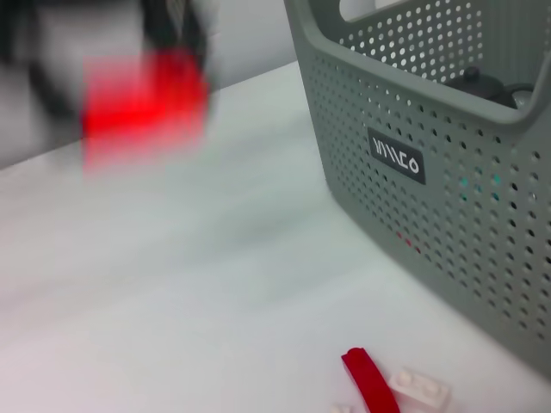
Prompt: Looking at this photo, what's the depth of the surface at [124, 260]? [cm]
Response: 47.3

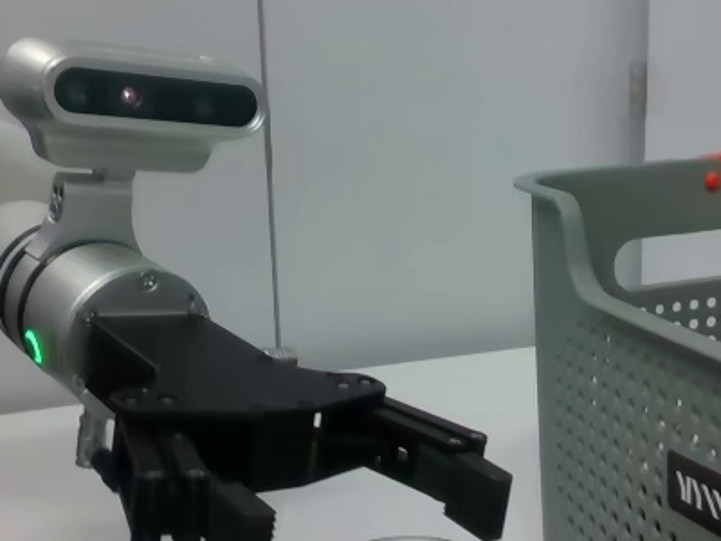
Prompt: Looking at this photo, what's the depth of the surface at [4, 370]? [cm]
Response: 79.7

